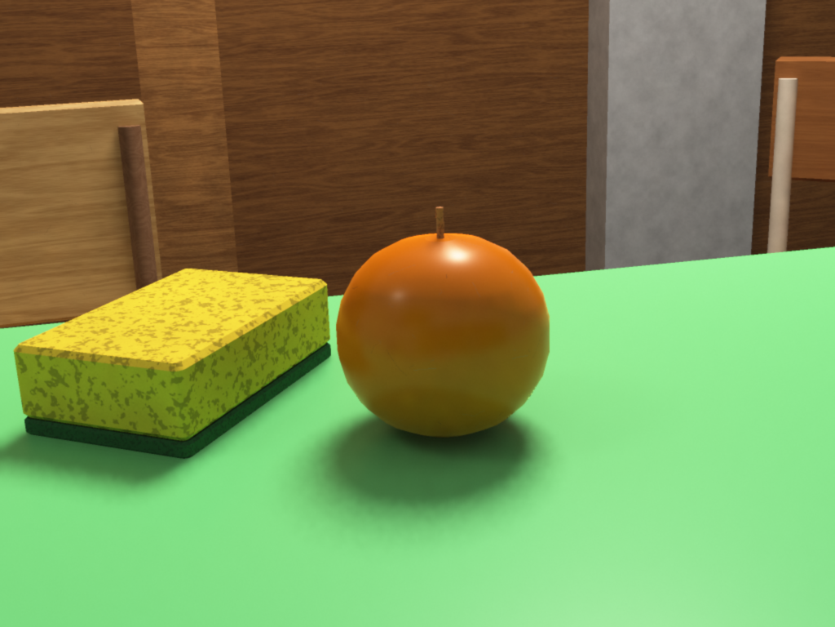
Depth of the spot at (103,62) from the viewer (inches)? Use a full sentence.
The photo places the spot at (103,62) at a depth of 92.2 in.
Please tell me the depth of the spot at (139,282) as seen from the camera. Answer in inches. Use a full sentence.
The spot at (139,282) has a depth from the camera of 55.2 in.
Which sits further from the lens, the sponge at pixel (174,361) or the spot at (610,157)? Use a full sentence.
Between the spot at (610,157) and the sponge at pixel (174,361), the one lying at greater depth is the spot at (610,157).
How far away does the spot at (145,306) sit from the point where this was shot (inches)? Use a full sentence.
From where the picture was taken, the spot at (145,306) is about 16.2 in away.
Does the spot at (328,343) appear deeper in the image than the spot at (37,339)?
yep
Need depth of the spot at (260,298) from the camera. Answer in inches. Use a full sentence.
Seen from the camera, the spot at (260,298) lies at a depth of 16.4 in.
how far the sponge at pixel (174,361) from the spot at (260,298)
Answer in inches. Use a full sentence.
In the real scene, the sponge at pixel (174,361) and the spot at (260,298) are separated by 2.8 in, point to point.
